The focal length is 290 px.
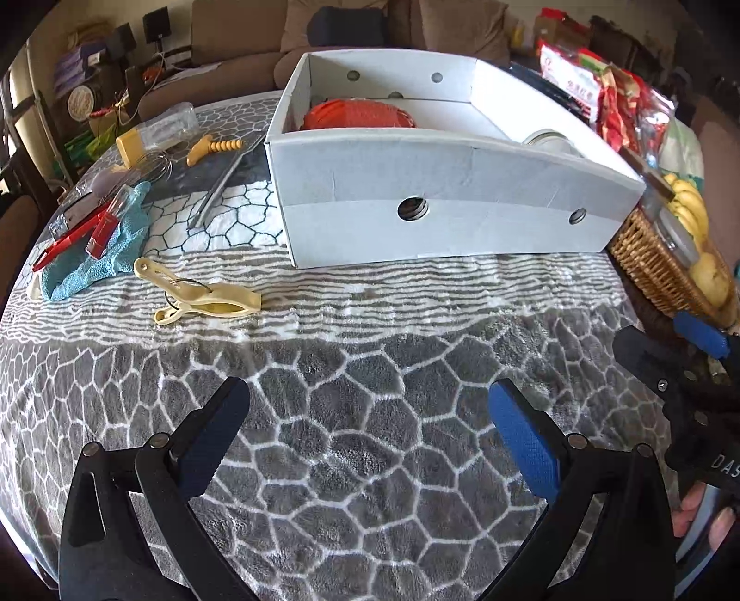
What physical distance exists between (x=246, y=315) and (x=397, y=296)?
104 millimetres

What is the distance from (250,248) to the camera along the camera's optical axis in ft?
0.705

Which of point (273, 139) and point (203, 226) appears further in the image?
point (203, 226)

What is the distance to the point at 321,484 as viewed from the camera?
0.415 feet

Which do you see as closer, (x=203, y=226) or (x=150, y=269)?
(x=150, y=269)

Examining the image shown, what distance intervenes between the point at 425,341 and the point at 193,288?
5.99 inches

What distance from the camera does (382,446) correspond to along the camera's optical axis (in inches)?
5.54

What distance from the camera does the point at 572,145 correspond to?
213 millimetres

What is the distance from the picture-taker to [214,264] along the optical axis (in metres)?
0.204

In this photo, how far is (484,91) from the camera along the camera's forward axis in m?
0.377

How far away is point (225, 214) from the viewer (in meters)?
0.238

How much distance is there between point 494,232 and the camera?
7.81 inches

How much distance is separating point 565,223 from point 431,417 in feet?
0.624

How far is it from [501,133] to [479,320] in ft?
1.171

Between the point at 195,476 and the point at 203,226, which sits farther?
the point at 203,226

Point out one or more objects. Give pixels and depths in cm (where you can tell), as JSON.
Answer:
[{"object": "blue cloth", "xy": [89, 262]}, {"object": "cream plastic clothes peg", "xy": [203, 295], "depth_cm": 15.7}, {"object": "big white cardboard box", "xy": [444, 222], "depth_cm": 18.4}, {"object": "crumpled orange-red bag", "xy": [356, 113], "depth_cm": 15.9}, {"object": "worktop", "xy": [370, 463], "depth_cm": 13.5}]

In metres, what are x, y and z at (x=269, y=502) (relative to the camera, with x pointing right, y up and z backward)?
(-0.053, -0.110, -0.117)

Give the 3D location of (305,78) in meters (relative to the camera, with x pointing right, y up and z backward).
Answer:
(-0.081, 0.285, -0.284)
